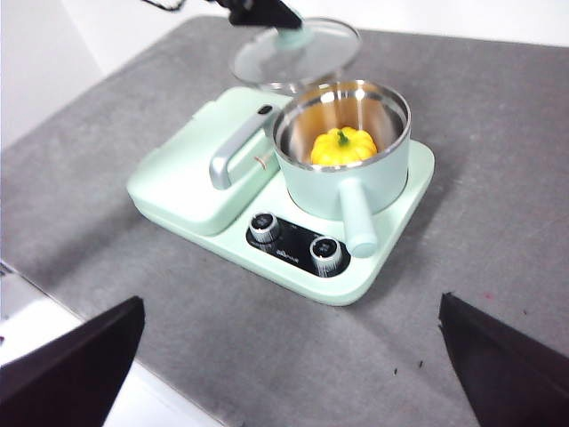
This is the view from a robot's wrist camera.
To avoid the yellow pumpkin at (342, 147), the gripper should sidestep left.
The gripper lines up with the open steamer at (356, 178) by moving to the right.
